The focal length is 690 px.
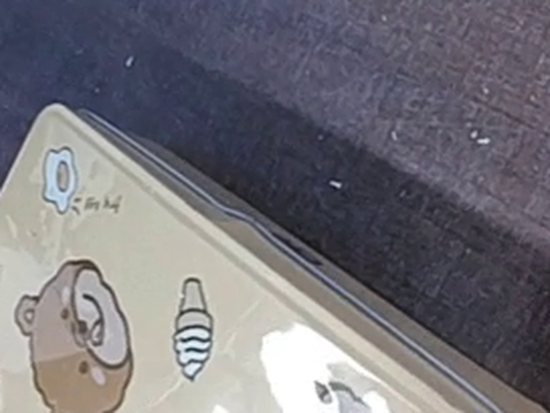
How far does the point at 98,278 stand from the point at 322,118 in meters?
0.088

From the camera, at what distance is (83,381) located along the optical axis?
0.187 m

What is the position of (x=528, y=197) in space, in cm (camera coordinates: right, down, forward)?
(6.9, -0.2, 17.8)

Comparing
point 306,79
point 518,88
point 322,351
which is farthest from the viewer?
point 306,79

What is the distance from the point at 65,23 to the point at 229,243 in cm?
20.5

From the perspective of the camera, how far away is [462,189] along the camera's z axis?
0.621ft

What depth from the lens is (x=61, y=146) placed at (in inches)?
8.46

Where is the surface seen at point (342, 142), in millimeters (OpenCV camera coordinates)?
(21, -20, 215)

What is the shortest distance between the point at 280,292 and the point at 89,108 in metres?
0.171

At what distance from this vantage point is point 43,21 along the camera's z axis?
1.093 feet

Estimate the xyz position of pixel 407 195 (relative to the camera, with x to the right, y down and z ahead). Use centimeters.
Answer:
(3.9, -0.3, 19.9)

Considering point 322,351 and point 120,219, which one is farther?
point 120,219

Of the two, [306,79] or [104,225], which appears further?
[306,79]

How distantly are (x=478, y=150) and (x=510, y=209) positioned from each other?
0.020 meters

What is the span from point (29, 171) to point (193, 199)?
0.073 meters

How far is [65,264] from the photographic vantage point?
0.663 ft

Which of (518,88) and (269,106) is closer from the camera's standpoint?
(518,88)

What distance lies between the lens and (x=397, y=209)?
0.655 feet

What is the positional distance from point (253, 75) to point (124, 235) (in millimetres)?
84

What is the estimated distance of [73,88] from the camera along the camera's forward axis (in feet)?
0.996

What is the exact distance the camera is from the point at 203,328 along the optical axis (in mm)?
167

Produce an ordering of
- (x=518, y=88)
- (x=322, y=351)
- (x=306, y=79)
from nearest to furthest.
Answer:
(x=322, y=351), (x=518, y=88), (x=306, y=79)

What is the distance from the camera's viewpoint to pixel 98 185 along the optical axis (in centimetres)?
20.0
